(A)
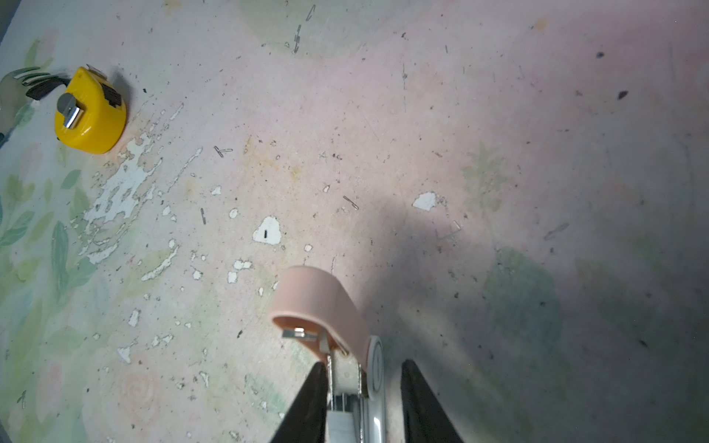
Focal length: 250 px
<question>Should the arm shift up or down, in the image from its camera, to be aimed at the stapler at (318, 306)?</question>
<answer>up</answer>
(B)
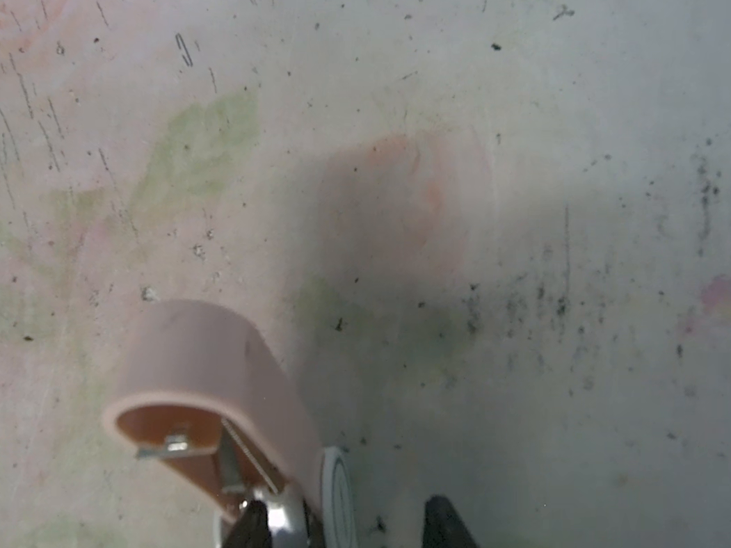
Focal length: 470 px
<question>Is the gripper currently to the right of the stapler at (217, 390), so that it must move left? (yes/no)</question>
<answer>yes</answer>
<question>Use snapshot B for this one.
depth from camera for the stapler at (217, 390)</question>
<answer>about 66mm</answer>
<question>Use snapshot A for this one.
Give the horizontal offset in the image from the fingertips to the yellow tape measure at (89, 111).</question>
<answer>left by 216mm</answer>
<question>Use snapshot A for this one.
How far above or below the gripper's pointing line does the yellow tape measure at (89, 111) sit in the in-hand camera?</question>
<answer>up by 78mm</answer>
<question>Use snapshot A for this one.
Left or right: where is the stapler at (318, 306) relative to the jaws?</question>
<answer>left</answer>
